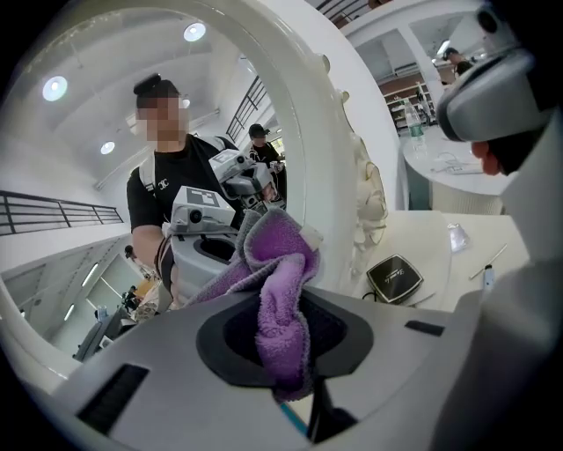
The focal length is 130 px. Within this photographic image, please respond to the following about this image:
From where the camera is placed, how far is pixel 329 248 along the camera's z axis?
0.11m

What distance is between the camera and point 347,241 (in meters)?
0.12

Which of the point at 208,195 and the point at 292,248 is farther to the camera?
the point at 208,195

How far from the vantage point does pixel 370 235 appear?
18.1 cm

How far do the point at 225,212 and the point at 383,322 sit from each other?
20.8 centimetres

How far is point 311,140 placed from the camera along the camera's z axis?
4.49 inches

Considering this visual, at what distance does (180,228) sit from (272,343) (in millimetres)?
144

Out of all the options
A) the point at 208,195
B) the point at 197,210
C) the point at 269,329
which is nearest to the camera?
the point at 269,329

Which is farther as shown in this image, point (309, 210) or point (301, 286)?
point (309, 210)

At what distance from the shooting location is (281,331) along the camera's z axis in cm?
6.5

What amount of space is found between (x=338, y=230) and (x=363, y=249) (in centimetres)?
10.3

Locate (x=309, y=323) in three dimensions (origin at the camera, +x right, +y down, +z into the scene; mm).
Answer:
(19, 67, 76)

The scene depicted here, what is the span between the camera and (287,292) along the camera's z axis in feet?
0.26

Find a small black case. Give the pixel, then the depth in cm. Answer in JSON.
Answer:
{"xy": [395, 278], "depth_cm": 14.4}

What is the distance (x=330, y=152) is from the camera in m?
0.11

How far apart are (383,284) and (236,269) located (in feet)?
0.63

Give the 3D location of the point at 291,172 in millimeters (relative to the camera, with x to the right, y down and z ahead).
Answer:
(12, -56, 140)

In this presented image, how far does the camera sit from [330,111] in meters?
0.10
